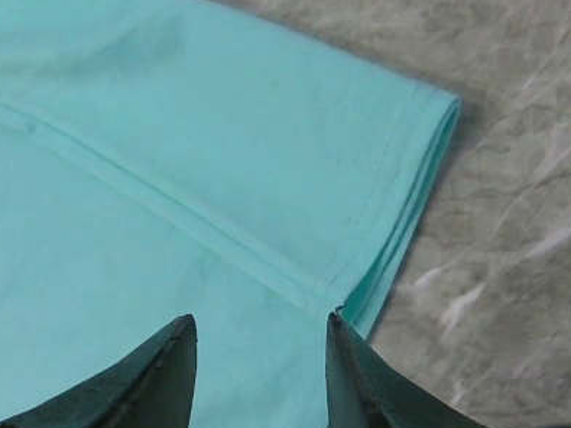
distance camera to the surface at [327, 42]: 23 cm
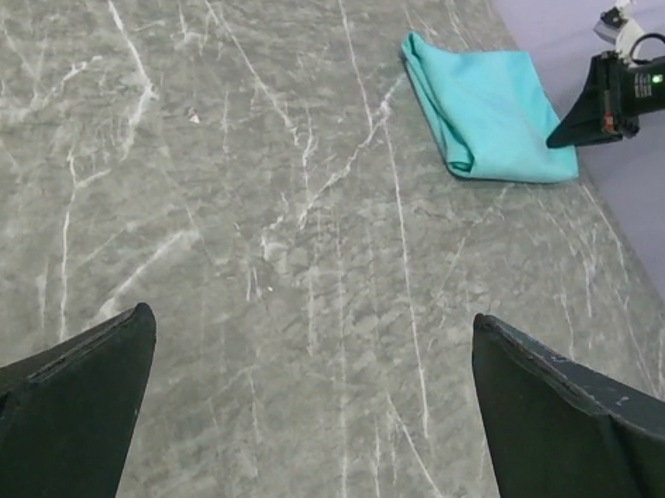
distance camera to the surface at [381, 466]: 41 cm
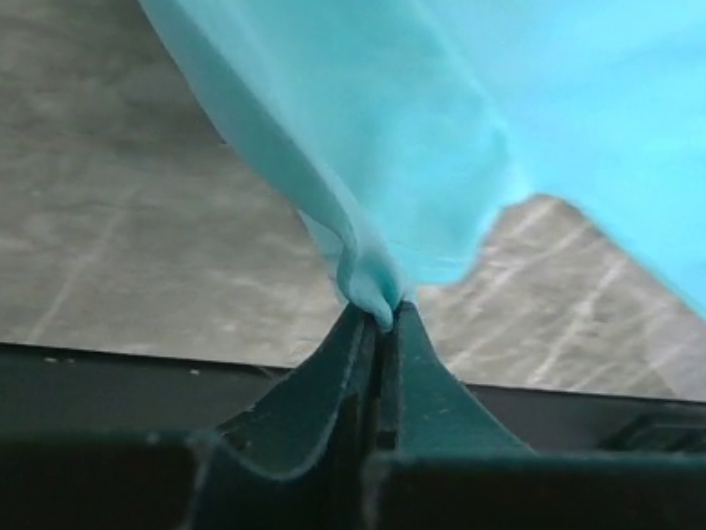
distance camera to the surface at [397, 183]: 21 cm
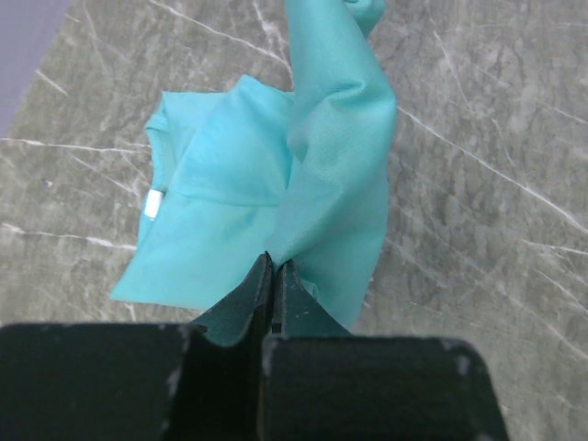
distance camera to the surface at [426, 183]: 31 cm
